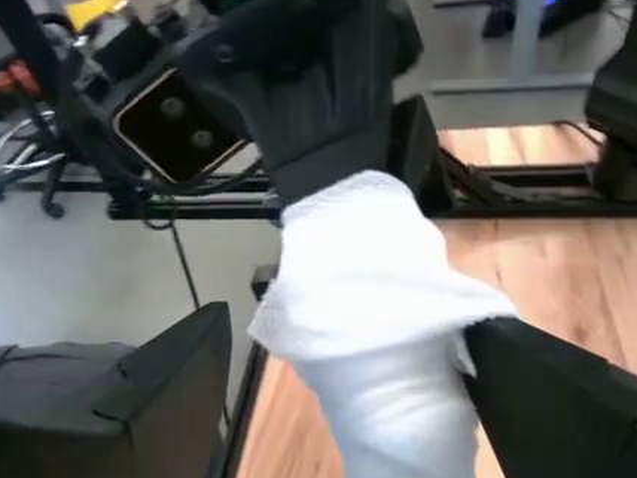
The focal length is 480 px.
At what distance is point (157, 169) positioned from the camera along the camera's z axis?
7.51 inches

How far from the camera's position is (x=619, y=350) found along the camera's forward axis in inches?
16.55

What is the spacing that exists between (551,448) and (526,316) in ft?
1.369

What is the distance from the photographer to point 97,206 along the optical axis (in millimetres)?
1937

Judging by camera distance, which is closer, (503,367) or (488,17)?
(503,367)

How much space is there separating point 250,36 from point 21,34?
52.1cm

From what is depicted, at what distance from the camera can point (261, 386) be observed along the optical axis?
0.450m

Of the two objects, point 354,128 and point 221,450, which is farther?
point 221,450

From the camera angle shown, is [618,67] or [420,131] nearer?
[420,131]

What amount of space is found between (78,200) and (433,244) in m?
2.161

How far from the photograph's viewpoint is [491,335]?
92mm

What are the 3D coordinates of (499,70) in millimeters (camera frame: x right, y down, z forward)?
(780, -727, 2114)

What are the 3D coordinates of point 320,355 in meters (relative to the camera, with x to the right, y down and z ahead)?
(0.000, 0.022, 0.091)

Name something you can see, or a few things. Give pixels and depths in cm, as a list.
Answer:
- roll (365, 294): 9.3 cm

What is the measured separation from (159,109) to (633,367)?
1.395 feet

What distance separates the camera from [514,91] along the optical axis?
6.524 feet

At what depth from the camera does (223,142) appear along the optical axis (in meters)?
0.193

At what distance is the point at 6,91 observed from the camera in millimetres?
2365
